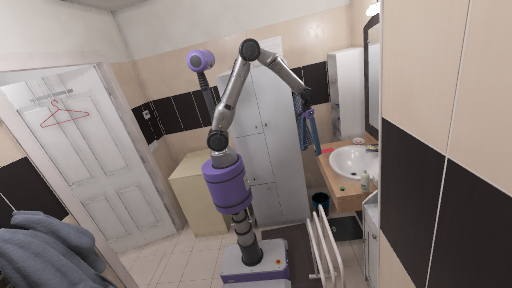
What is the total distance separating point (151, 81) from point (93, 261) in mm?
1783

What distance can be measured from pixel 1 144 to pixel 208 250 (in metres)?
1.853

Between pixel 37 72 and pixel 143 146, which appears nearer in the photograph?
pixel 143 146

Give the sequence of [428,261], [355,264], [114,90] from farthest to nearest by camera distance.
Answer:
[114,90]
[355,264]
[428,261]

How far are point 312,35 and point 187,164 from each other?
189.6 centimetres

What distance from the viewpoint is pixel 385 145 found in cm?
62.6

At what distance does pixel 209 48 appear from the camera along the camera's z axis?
7.229 ft

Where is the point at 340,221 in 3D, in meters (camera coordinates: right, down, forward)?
(0.893, 0.819, 2.233)

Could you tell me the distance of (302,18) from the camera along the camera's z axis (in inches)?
80.44

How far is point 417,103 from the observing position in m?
0.446

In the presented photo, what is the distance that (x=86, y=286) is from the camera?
119.2 cm

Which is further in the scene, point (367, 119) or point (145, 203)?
point (145, 203)

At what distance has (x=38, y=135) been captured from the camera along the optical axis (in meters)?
1.943

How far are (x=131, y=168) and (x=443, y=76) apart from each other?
2.535m

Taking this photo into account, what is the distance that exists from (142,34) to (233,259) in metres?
2.382

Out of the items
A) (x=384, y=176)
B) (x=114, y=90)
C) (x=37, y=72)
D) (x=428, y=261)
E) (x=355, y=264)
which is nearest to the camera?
(x=428, y=261)

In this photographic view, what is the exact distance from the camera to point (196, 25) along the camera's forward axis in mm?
2123

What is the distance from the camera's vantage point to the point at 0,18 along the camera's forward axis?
48.21 inches

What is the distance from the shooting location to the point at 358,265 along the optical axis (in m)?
1.807

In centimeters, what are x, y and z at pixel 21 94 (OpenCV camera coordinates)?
(-199.9, -42.2, 180.2)

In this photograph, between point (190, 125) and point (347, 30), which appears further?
point (190, 125)

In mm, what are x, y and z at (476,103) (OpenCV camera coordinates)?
(325, -60, 312)

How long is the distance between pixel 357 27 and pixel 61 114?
2.784 meters
